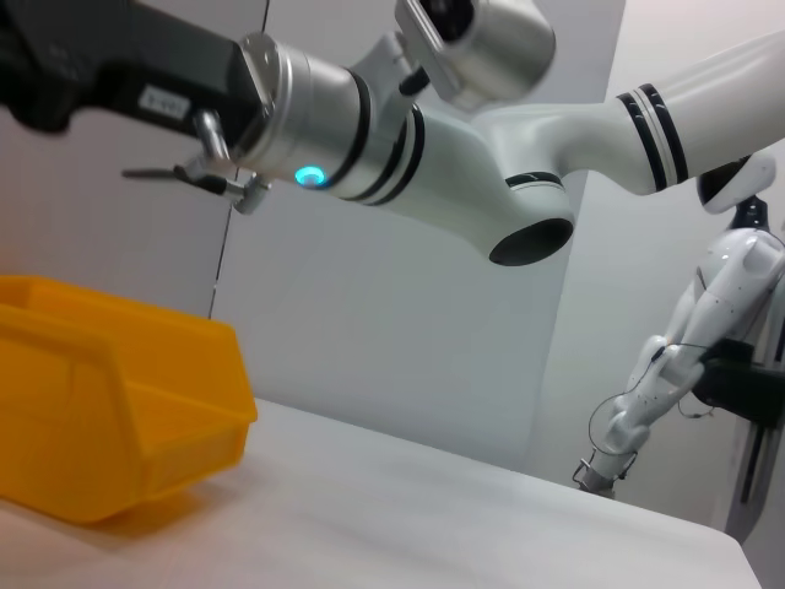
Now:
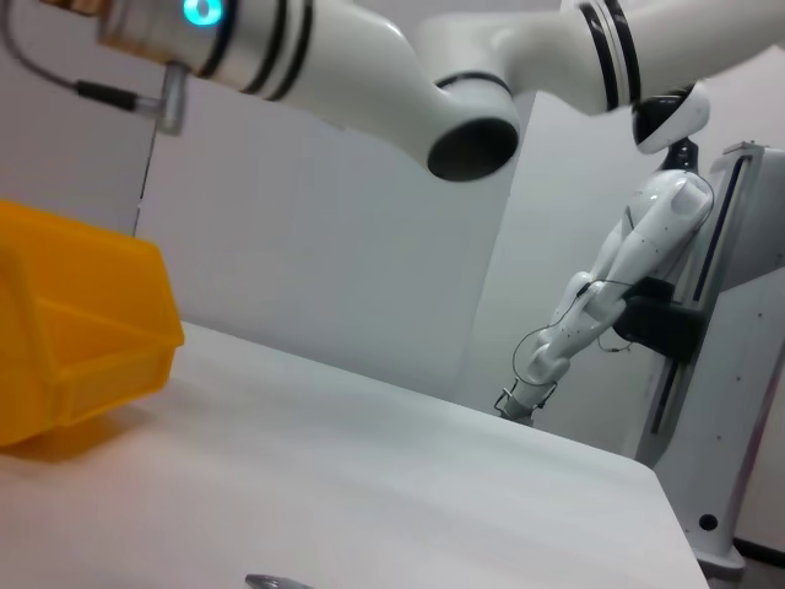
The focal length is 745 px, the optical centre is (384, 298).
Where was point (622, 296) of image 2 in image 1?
[699, 359]
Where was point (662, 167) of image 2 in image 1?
[732, 226]
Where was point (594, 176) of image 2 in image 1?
[661, 238]
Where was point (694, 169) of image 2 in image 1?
[765, 227]
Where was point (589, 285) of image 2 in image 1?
[663, 349]
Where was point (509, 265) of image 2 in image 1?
[579, 331]
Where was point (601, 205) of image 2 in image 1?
[671, 267]
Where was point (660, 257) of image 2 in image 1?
[736, 317]
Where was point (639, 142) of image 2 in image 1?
[705, 202]
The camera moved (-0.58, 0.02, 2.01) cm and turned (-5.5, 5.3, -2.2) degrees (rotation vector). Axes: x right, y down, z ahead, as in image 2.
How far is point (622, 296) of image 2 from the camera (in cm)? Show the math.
Same point in image 1: (699, 359)
Lens distortion: small
Corrected for the turn = (699, 359) rotated by (5.5, -5.3, 2.2) degrees = (618, 297)
Shift in x = 618 - 622 = -4 px, too small to triangulate
Depth ≈ 182.5 cm
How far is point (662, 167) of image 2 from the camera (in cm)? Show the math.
Same point in image 1: (732, 226)
Lens distortion: small
Corrected for the turn = (732, 226) rotated by (5.5, -5.3, 2.2) degrees = (659, 169)
Shift in x = 659 - 662 = -3 px, too small to triangulate
Depth ≈ 195.5 cm
